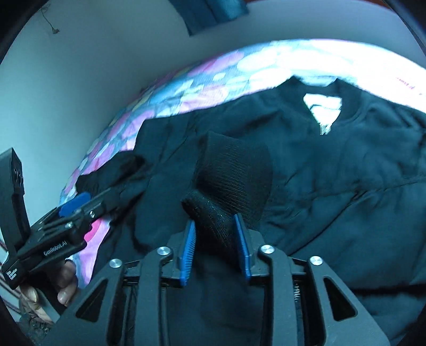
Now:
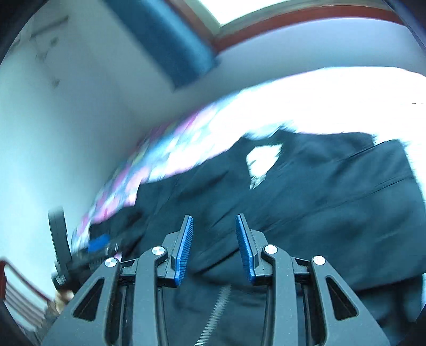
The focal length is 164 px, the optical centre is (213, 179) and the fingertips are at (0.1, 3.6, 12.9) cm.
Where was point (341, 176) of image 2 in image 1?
[422, 147]
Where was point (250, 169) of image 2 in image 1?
[313, 113]
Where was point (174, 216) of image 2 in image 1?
[188, 170]
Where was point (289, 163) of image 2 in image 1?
[362, 118]
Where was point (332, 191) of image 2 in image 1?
[418, 161]
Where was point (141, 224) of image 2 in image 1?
[141, 177]
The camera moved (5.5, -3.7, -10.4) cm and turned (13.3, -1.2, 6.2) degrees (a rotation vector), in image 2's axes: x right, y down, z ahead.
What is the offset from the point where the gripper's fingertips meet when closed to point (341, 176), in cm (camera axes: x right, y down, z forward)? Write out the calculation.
In image 1: (422, 147)
Lens distortion: too large to triangulate
Depth by eye ≈ 16.6 cm
Right of the camera ≈ 16.7 cm
Down from the camera ≈ -0.4 cm
Offset = (right, down, depth) - fingertips = (16.7, -0.4, 16.6) - (0.1, 3.6, 12.9) = (16.6, -4.0, 3.7) cm
Is that point where the fingertips would close? no
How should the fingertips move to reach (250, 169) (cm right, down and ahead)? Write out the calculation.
In image 1: (313, 113)
Lens distortion: too large to triangulate
Depth by eye ≈ 28.6 cm
Right of the camera = (x - centre x) × depth / focal length = (250 - 213) × 28.6 / 164 = 6.5 cm
Down from the camera = (y - centre y) × depth / focal length = (169 - 179) × 28.6 / 164 = -1.7 cm
Offset = (right, down, depth) - fingertips = (6.5, -1.7, 28.6) - (0.1, 3.6, 12.9) = (6.4, -5.3, 15.7) cm
Is that point where the fingertips would close? no
